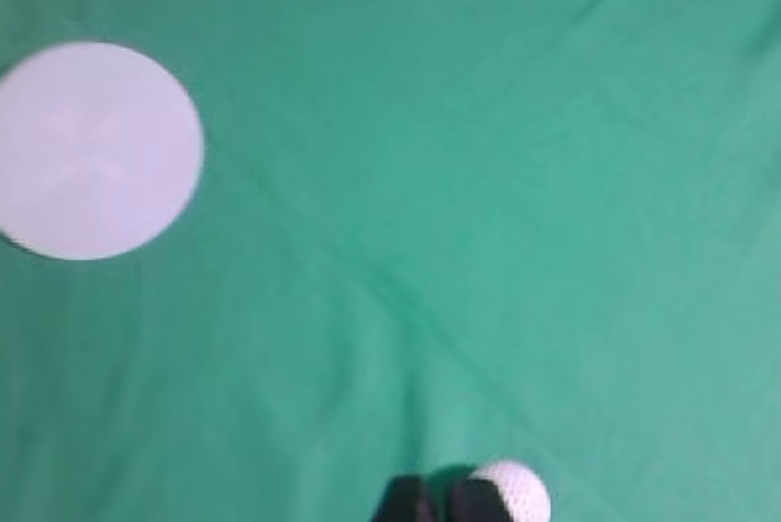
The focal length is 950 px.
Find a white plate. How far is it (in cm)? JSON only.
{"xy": [88, 150], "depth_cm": 52.7}
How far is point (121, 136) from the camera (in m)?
0.528
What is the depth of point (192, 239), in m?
0.511
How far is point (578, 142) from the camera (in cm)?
51.4
